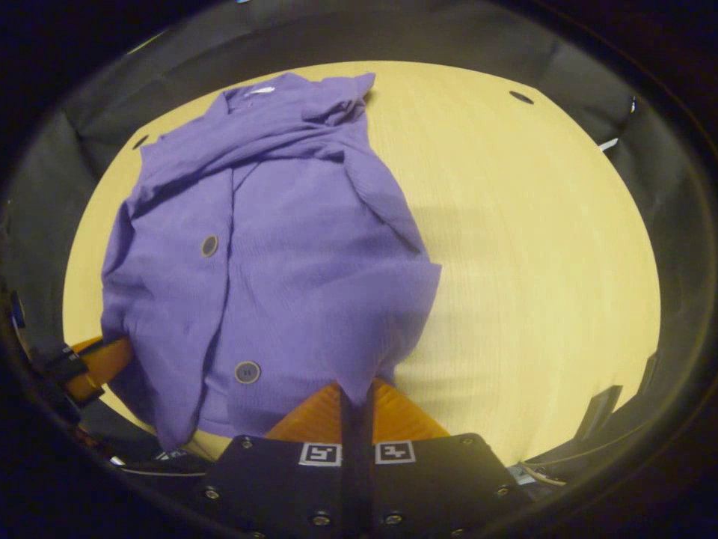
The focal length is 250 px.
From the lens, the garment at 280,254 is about 176 mm away.
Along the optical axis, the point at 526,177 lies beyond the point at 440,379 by 61 mm.
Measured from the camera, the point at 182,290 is 168 mm away.
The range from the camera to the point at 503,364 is 148 mm.
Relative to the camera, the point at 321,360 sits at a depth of 145 mm.
